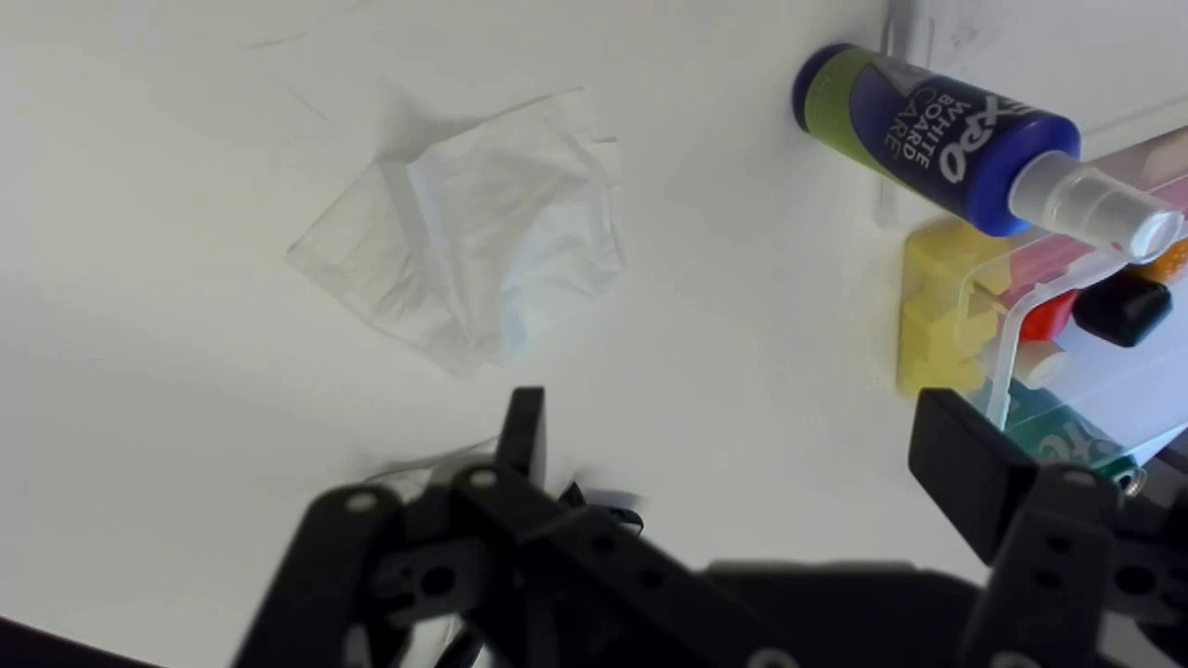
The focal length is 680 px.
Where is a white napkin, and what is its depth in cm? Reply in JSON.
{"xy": [459, 247], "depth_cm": 35.9}
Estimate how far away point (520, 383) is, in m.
0.423
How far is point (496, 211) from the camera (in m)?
0.355
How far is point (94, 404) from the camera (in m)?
0.341
